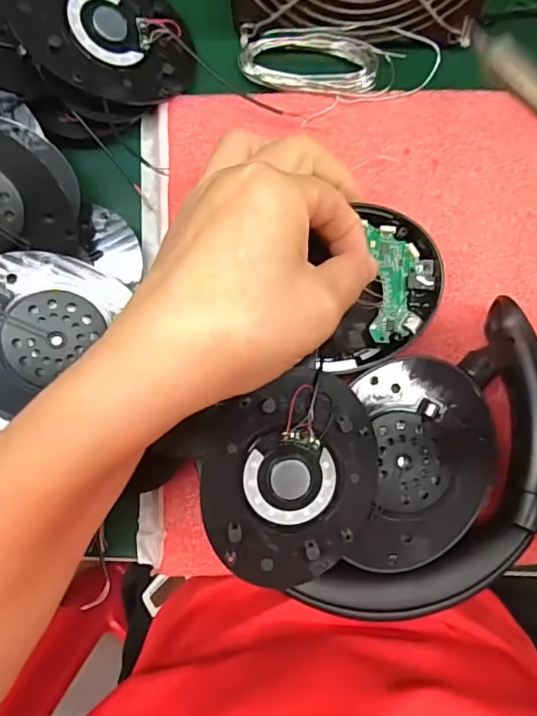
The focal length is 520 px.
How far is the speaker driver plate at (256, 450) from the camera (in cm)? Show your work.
Opposite edges: (291, 369), (290, 588)
Real size ≈ 8.8 cm
Size in the image = √((291 - 290)² + (588 - 369)²) = 219 px
Distance = focal length × real size / size in the image = 520 × 8.8 / 219 = 20.9 cm
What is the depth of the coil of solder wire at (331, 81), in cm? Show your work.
Opposite edges: (239, 55), (439, 66)
Real size ≈ 10.1 cm
Size in the image = √((439 - 239)² + (66 - 55)²) = 200 px
Distance = focal length × real size / size in the image = 520 × 10.1 / 200 = 26.3 cm
